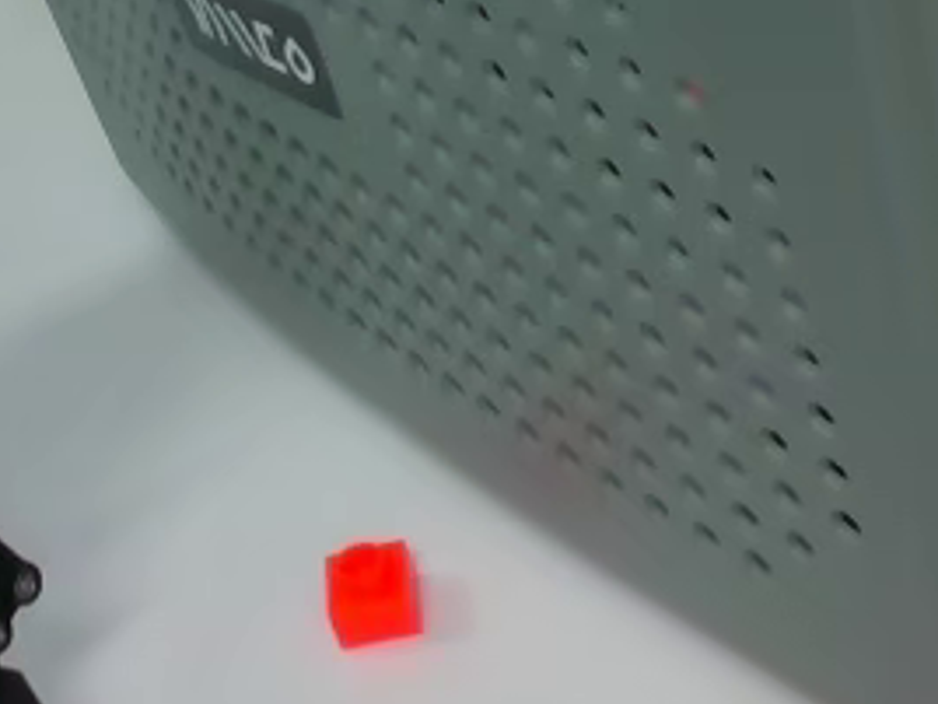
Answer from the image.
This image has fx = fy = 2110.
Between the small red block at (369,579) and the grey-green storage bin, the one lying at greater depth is the small red block.
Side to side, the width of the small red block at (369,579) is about 1.6 cm.
